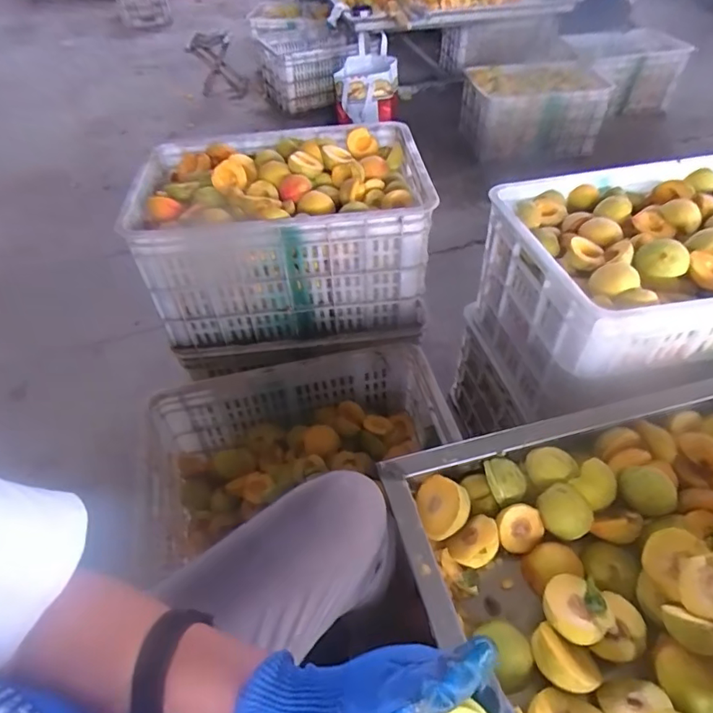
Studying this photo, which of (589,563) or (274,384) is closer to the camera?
(589,563)

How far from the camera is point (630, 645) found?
1.563 feet

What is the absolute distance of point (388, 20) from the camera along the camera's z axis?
1891 millimetres

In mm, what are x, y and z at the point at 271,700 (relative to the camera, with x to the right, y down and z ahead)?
(-50, 202, 290)

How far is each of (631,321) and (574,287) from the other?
0.267 ft

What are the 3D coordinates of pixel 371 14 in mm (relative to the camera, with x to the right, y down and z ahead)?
(57, -1330, 1919)

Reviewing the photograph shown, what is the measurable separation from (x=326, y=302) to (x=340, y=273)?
0.239ft

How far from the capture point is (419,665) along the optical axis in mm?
292

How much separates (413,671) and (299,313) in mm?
715

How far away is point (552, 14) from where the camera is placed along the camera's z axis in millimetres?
2033

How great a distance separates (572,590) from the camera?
0.498m

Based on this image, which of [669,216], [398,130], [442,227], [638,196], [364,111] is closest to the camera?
[669,216]

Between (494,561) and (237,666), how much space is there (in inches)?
12.59

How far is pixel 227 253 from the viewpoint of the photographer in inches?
32.34

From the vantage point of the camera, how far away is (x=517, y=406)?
895 millimetres

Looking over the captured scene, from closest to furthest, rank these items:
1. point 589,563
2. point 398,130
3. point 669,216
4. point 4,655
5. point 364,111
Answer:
1. point 4,655
2. point 589,563
3. point 669,216
4. point 398,130
5. point 364,111

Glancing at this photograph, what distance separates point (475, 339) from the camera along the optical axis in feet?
3.348

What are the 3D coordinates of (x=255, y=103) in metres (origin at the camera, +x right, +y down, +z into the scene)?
(-0.498, -1.245, 2.430)

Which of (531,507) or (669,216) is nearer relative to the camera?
(531,507)

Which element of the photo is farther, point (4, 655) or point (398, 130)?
point (398, 130)

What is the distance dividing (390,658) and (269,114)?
2557 mm

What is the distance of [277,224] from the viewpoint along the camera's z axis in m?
0.787

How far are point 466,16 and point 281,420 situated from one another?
199.2 cm
